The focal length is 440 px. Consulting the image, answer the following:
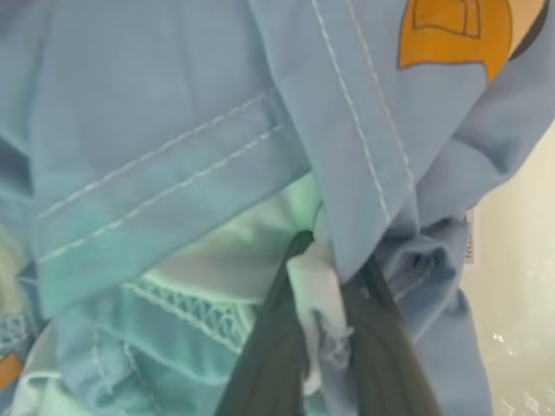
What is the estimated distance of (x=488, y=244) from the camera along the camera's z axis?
17.6 centimetres

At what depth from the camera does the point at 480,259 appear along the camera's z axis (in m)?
0.18

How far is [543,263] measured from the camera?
179 mm

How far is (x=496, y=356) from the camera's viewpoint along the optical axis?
0.632 ft
